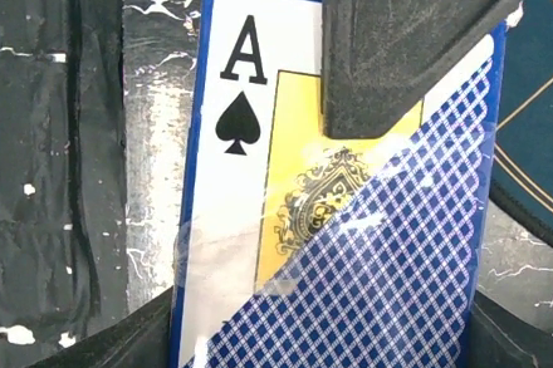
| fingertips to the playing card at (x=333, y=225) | 0.039 metres |
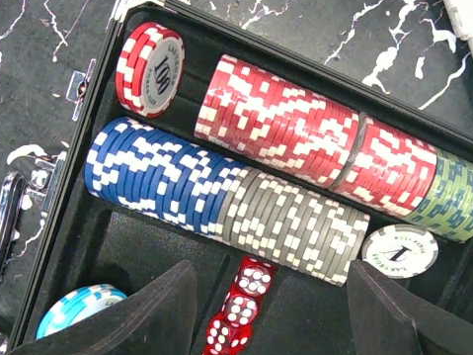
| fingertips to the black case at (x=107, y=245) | 0.122 metres |
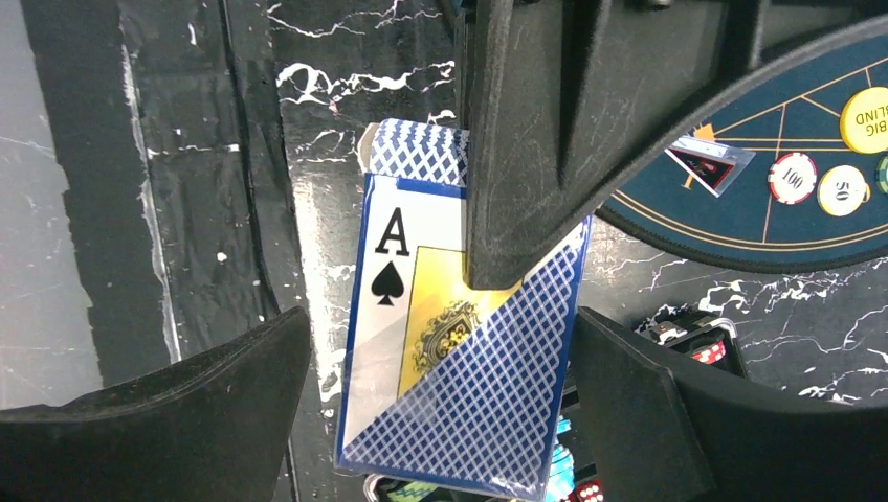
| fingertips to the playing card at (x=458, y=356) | 0.023 metres |
